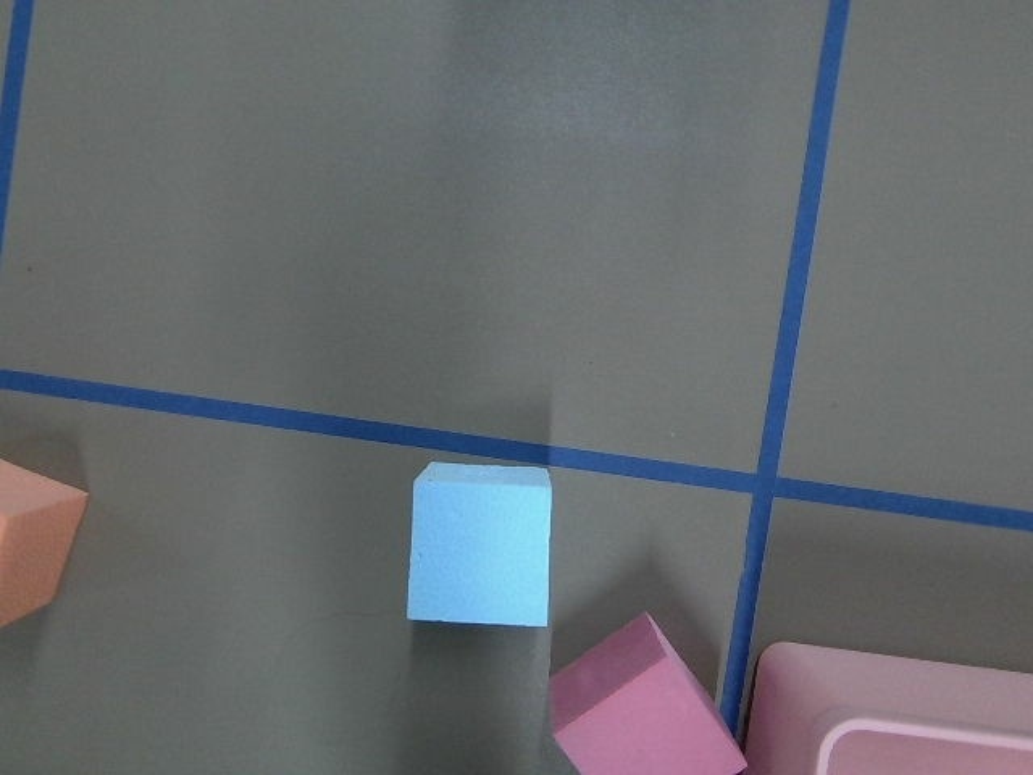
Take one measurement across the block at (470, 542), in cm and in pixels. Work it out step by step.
Real size ≈ 5.1 cm
Edges: (412, 540), (548, 547)
Size in the image = sqrt((548 - 412)^2 + (547 - 540)^2) = 136 px
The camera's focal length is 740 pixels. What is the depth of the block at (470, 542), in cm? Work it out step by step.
Depth = focal length * real size / size in the image = 740 * 5.1 / 136 = 27.7 cm
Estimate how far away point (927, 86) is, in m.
0.361
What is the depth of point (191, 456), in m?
0.378
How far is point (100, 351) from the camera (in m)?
0.377
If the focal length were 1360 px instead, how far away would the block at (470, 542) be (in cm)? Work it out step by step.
Depth = focal length * real size / size in the image = 1360 * 5.1 / 136 = 51.0 cm
